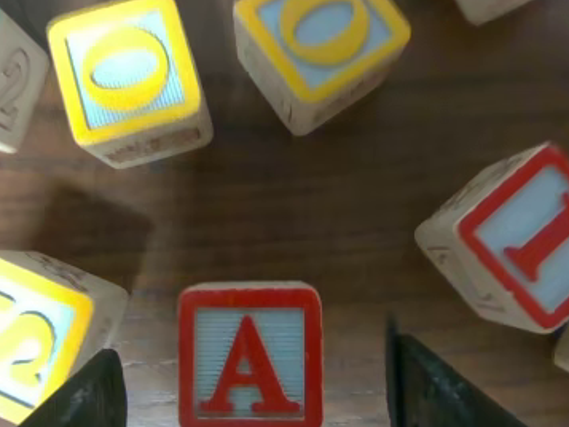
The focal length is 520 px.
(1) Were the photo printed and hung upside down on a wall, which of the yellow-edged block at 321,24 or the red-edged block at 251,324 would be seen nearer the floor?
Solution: The yellow-edged block.
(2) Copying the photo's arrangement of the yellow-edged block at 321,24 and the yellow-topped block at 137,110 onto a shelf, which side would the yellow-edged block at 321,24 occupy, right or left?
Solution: Right.
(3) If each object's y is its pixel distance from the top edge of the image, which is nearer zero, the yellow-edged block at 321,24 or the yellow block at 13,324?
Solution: The yellow-edged block.
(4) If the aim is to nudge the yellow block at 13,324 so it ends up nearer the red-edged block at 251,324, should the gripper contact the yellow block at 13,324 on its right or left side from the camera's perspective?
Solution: Left.
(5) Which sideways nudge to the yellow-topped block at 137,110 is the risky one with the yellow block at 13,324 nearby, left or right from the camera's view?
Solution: Left.
